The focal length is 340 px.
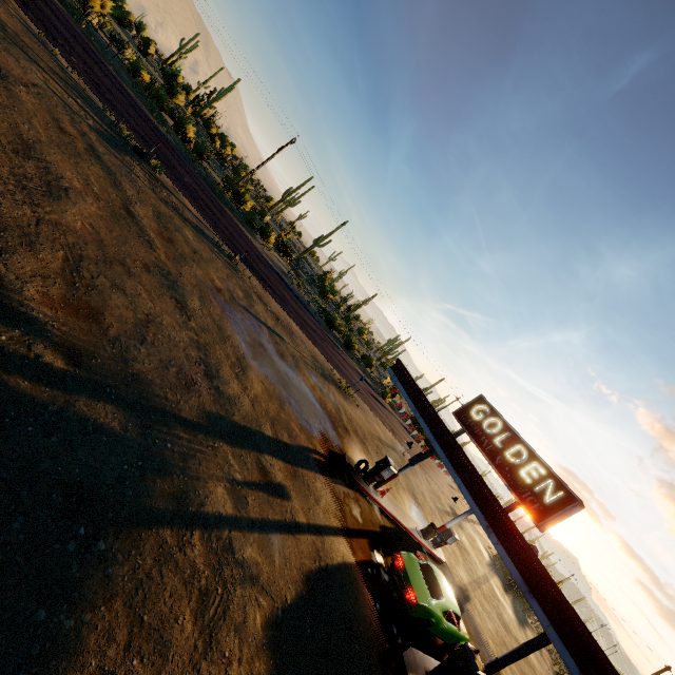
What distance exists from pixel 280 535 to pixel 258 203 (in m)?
53.7

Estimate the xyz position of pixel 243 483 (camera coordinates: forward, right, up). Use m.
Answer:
(8.19, -2.29, -3.54)

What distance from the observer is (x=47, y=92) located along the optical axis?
1198 cm

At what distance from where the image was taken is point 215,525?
664cm

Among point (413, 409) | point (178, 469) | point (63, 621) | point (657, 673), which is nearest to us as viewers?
point (63, 621)

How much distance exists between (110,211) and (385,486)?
18.1 metres

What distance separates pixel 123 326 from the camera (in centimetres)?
799

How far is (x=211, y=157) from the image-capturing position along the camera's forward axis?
125ft

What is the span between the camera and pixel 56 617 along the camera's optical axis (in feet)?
12.7

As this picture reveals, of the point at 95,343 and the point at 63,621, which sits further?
the point at 95,343

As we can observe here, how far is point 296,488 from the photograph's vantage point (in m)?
10.3

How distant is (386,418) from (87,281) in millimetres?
28983

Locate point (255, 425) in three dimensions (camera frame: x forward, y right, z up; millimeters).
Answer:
(10398, -2518, -2713)

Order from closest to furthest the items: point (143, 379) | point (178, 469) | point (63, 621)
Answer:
point (63, 621), point (178, 469), point (143, 379)

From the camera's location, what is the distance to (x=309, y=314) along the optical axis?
3105 centimetres

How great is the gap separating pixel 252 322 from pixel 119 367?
918 centimetres

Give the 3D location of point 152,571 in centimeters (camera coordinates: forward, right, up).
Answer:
(510, -280, -353)

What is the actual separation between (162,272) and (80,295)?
4171 millimetres

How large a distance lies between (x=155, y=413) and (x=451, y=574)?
21.7 meters

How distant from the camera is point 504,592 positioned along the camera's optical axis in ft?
106

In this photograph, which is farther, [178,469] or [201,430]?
[201,430]

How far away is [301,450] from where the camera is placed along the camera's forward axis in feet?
40.0

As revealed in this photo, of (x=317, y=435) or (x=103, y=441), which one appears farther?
(x=317, y=435)
